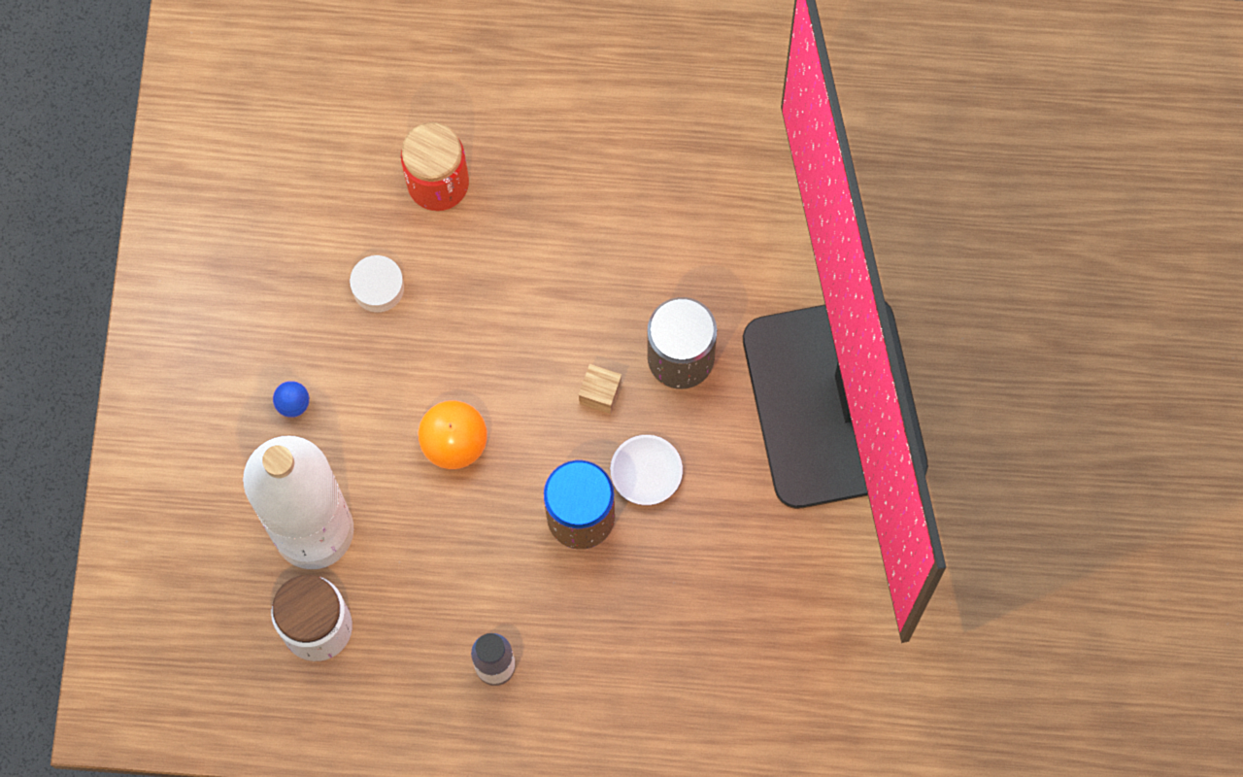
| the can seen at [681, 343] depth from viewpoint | 9.8 ft |
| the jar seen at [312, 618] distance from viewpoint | 9.5 ft |
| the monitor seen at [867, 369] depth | 8.9 ft |
